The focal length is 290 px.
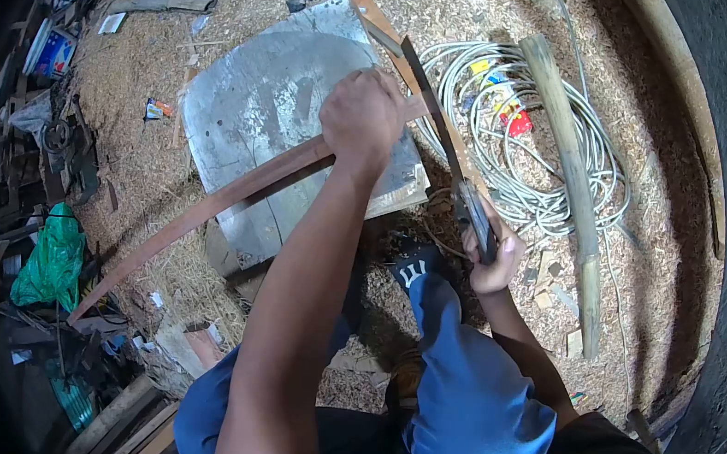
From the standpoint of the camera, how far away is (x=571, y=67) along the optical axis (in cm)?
39.9

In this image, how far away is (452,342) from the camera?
0.289 metres

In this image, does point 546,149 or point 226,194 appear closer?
point 226,194

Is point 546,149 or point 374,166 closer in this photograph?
point 374,166

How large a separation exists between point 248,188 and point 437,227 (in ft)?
1.142

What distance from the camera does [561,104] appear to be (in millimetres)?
349

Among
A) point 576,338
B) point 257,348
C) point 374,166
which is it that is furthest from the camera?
point 576,338

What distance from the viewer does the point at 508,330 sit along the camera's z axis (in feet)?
1.111

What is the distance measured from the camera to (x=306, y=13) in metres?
0.314

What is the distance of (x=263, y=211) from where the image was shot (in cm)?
39.1

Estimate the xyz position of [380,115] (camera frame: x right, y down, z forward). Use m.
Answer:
(0.016, -0.118, 0.284)

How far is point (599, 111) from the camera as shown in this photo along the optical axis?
1.304 ft

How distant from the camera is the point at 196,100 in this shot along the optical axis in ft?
1.177

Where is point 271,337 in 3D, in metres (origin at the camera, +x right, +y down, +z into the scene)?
(-0.067, 0.077, 0.183)

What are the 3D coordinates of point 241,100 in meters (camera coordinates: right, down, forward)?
(-0.181, -0.177, 0.354)

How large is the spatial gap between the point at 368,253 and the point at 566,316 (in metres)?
0.520

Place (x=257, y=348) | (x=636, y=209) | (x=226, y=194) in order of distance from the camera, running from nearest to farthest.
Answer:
(x=257, y=348) → (x=226, y=194) → (x=636, y=209)

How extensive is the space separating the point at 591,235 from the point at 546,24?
0.452 meters

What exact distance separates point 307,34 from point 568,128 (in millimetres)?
437

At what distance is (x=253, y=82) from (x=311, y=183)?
0.572 ft

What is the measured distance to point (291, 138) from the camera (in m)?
0.362

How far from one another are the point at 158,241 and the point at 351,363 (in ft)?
1.866

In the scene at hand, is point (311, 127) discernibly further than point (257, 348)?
Yes
